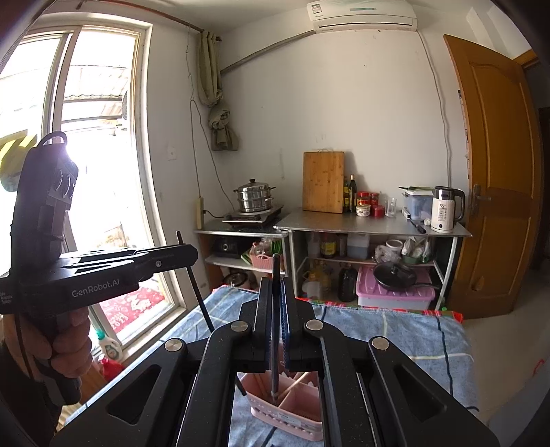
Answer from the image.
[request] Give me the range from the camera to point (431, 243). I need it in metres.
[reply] About 1.19m from the camera.
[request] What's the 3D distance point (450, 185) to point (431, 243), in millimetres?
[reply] I'd say 452mm.
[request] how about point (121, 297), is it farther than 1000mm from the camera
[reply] Yes.
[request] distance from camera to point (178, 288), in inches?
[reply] Point (178, 288) sits about 56in away.
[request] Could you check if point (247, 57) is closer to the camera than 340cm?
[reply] Yes.
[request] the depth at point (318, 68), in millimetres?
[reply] I'd estimate 1234mm.
